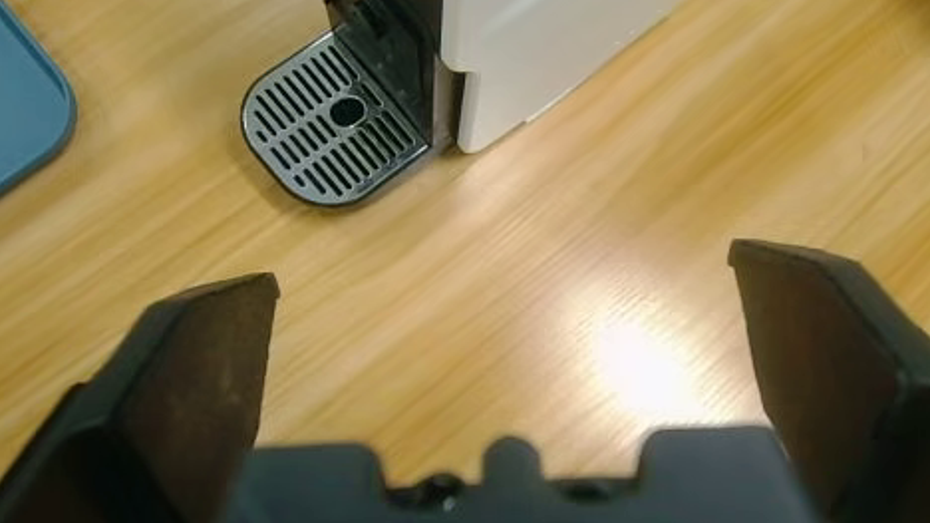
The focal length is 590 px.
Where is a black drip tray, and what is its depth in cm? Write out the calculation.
Location: (324, 126)
Edge pixels: (274, 69), (377, 187)
Apparent size = sqrt((377 - 274)**2 + (187 - 69)**2) = 157 px
True size ~ 8.4 cm
Depth = focal length * true size / apparent size = 590 * 8.4 / 157 = 31.6 cm
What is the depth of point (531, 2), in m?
0.23
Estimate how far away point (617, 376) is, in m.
0.35
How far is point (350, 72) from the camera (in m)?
0.32
